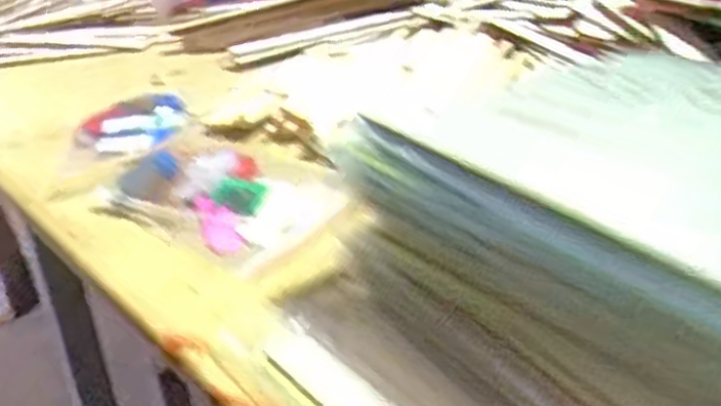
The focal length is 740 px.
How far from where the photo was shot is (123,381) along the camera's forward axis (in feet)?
3.188

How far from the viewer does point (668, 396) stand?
6.24 inches

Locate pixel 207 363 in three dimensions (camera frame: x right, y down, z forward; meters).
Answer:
(-0.051, 0.054, 0.249)

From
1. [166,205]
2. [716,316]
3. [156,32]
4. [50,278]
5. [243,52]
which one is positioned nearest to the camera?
[716,316]

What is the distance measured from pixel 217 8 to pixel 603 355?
23.37 inches

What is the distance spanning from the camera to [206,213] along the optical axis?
0.339 meters

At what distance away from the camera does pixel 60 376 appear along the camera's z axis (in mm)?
968

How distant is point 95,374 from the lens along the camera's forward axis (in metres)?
0.970

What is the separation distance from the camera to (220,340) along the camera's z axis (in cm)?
25.8

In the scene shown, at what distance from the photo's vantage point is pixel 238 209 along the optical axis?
33.7 cm

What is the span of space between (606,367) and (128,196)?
25.6 centimetres

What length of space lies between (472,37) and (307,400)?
0.328 metres

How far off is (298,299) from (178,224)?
89 mm

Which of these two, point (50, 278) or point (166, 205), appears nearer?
point (166, 205)

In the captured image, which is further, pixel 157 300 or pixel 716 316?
pixel 157 300

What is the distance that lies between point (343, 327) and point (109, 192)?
0.547 ft

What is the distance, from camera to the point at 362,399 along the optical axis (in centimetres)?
22.2

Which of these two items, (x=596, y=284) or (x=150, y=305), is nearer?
(x=596, y=284)

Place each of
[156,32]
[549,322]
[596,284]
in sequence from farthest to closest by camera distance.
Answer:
1. [156,32]
2. [549,322]
3. [596,284]

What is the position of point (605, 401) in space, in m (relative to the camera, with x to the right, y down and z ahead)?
(0.057, 0.046, 0.173)

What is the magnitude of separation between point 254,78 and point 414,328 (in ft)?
1.152

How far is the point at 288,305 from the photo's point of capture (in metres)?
0.274

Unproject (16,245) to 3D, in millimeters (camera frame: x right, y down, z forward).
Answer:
(-420, 52, 909)
